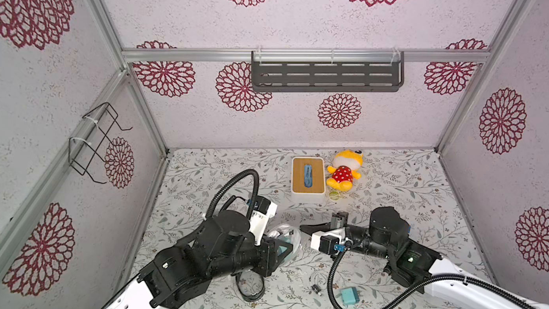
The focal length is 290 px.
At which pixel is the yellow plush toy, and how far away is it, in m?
(342, 171), 1.083 m
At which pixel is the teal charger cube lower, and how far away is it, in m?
(349, 295), 0.844 m
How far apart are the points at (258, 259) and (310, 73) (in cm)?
64.4
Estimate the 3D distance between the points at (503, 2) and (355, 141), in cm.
64.4
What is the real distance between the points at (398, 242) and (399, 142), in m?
0.82
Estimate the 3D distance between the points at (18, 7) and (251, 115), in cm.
69.1
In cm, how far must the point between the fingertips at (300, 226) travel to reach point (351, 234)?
12.3
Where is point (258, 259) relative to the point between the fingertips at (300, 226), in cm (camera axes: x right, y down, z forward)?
-8.6, 4.3, -12.0
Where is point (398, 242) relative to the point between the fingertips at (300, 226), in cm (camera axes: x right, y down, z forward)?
17.9, 0.8, -13.0
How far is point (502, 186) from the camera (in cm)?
93.4
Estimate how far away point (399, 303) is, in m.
0.52
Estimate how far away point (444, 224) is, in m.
1.02
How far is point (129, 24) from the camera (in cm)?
88.4
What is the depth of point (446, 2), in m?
0.85
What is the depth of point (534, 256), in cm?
81.7
